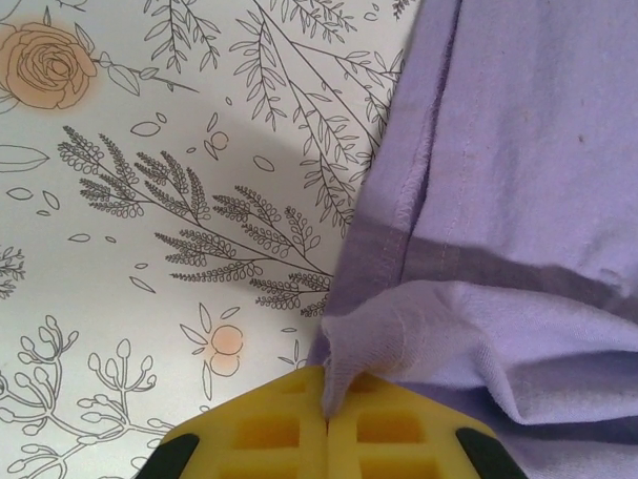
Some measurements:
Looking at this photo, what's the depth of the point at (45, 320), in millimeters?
The depth is 126 mm.
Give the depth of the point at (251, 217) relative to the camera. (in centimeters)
That's 14.1 cm.
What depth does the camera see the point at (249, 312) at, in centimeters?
It's roughly 14.1 cm from the lens.
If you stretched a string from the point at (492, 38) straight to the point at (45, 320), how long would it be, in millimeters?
189 mm or so.
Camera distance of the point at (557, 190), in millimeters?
Its depth is about 167 mm.
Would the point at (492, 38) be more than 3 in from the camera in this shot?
yes
